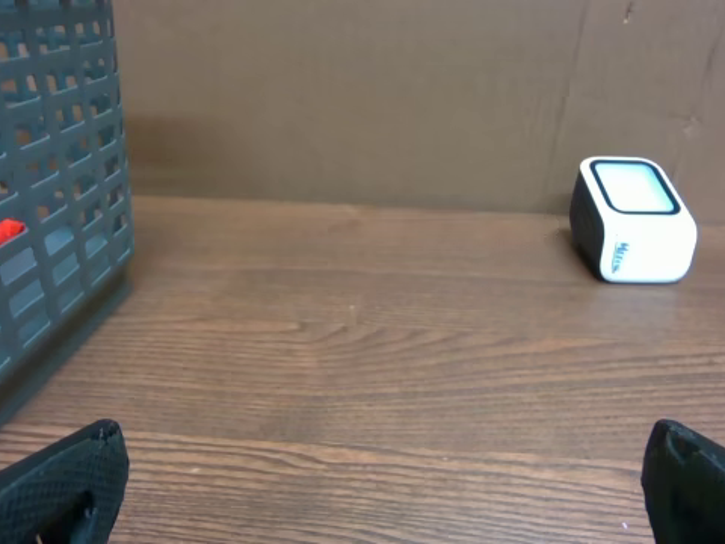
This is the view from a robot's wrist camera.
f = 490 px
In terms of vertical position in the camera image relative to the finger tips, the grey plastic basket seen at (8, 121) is further up.
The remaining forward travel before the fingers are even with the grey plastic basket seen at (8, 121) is 20 cm.
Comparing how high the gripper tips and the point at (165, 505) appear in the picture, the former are higher.
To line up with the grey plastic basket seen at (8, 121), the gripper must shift left.
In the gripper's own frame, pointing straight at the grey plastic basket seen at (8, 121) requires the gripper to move up.
